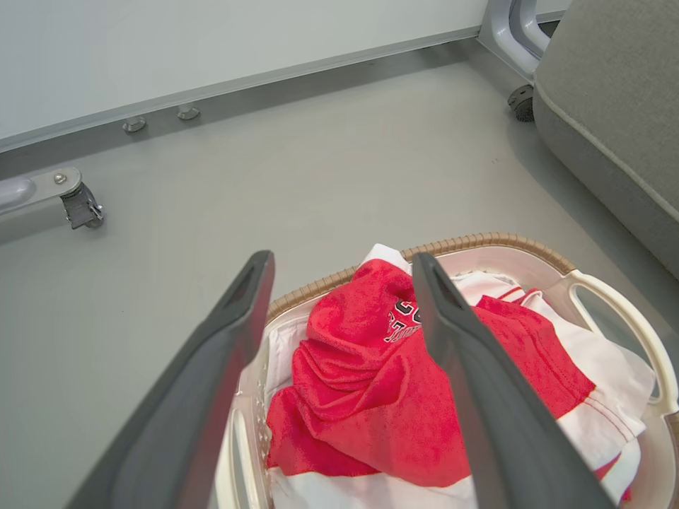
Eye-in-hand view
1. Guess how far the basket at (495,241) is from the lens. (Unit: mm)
Approximately 297mm.
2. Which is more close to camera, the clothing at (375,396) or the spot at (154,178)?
The clothing at (375,396).
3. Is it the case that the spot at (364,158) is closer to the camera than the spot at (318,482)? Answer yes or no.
No.
